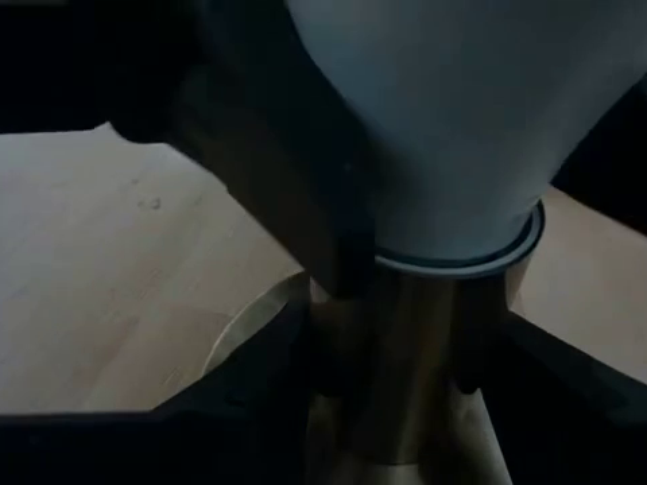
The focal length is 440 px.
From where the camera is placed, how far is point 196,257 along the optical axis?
180 mm

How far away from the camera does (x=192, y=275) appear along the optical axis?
0.173 m

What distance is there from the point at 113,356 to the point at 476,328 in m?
0.120

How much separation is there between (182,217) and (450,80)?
16.9cm

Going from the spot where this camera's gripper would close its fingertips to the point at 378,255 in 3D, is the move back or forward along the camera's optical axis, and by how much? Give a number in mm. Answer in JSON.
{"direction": "back", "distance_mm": 42}

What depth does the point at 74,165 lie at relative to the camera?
0.212 m

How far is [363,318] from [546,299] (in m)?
0.112

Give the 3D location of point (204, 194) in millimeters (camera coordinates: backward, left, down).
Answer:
(-207, 55, -22)

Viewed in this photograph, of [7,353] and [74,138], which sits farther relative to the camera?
[74,138]

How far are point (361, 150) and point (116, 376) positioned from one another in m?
0.122

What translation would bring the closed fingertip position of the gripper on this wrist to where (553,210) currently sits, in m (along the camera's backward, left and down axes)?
(-0.087, -0.089, -0.035)

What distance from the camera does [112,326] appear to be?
0.153 m

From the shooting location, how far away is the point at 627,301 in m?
0.156

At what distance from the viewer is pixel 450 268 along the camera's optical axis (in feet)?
0.208

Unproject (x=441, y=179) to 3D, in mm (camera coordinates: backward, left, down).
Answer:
(-55, -15, -8)

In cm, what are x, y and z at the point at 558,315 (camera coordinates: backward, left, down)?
(-14.9, -8.4, 2.6)

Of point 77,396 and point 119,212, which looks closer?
point 77,396

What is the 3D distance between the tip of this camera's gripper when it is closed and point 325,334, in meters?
0.032

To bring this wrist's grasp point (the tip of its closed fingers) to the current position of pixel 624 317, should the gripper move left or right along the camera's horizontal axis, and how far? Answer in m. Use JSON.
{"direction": "right", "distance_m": 0.091}

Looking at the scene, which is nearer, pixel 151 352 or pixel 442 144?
pixel 442 144

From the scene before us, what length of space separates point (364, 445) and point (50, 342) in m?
0.110

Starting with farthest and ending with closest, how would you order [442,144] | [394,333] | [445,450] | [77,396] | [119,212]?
[119,212] > [77,396] > [445,450] > [394,333] > [442,144]

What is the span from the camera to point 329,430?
10.0 centimetres

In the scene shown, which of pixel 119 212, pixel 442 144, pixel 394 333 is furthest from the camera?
pixel 119 212

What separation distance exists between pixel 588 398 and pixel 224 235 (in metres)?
0.155

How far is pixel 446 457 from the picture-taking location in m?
0.099

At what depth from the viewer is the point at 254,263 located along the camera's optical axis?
0.177 m
